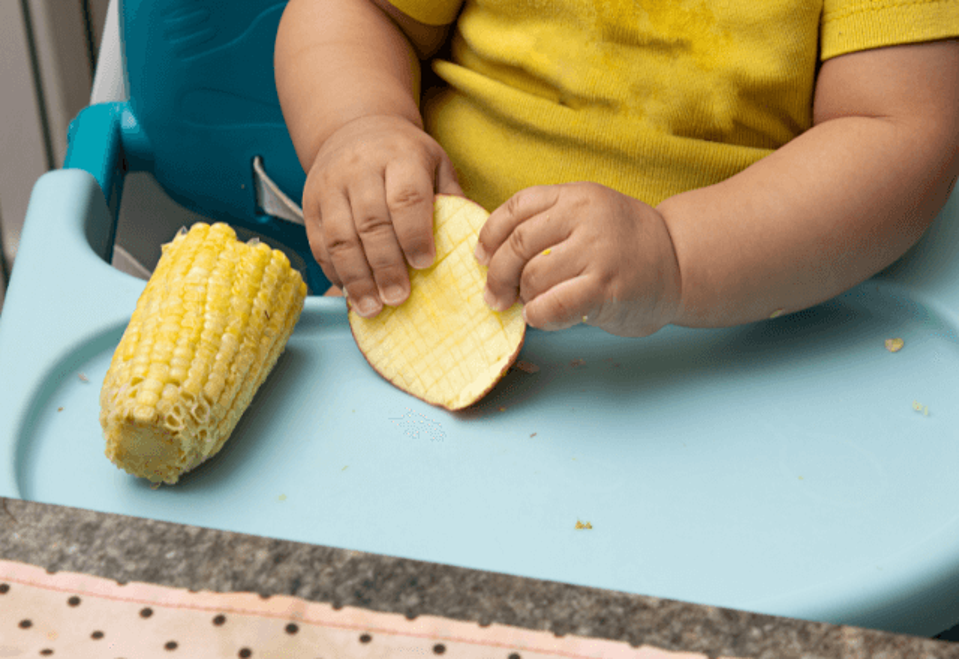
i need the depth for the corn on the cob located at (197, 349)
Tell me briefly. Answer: It's 39.9cm away.
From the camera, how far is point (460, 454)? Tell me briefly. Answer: It's roughly 40.8cm from the lens.
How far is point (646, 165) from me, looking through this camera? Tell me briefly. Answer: It's roughly 46.8cm from the lens.
